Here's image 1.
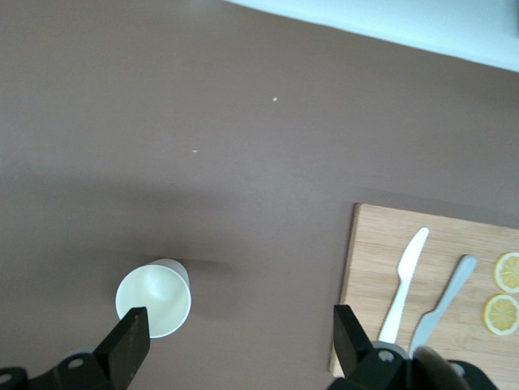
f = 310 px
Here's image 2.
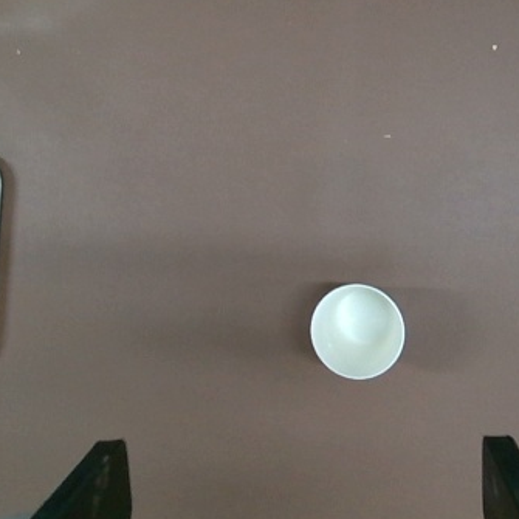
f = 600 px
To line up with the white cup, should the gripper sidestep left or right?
Right
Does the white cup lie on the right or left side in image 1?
Left
